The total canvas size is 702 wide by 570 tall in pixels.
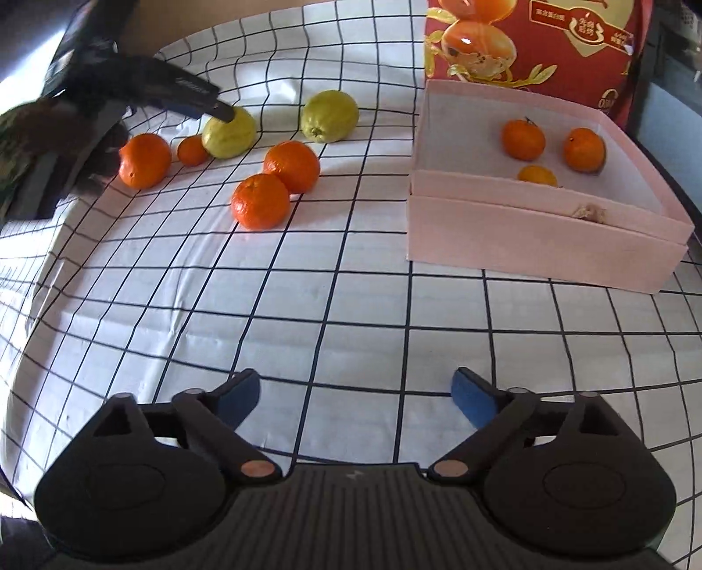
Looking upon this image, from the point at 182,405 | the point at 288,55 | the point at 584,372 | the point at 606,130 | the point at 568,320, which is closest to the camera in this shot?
the point at 182,405

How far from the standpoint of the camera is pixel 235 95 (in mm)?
360

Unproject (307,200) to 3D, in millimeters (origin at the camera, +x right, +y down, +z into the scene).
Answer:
(-39, -80, 266)

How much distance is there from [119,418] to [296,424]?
0.328 feet

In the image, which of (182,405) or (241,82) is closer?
(182,405)

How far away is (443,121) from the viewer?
29.7 cm

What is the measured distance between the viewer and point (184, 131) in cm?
37.2

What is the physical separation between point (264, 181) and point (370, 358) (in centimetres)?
15.1

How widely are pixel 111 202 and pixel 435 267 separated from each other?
0.381m

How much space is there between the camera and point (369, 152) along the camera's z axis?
1.013 feet

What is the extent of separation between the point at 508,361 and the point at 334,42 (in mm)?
433

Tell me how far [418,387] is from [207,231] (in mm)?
212

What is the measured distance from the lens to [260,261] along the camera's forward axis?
227 mm

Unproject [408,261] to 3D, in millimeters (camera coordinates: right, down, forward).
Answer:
(36, -22, 211)

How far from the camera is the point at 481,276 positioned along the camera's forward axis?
198mm

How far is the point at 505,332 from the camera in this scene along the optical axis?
171 mm

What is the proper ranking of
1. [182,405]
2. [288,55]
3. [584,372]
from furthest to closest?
[288,55], [584,372], [182,405]

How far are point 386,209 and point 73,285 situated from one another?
317mm

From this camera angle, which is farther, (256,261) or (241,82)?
(241,82)

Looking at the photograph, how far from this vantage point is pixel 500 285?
19.1cm

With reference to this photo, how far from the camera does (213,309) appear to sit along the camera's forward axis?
0.204 metres

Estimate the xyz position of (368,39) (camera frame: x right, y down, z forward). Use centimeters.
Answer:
(1.9, -33.7, 33.4)

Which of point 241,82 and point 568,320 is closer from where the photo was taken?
point 568,320
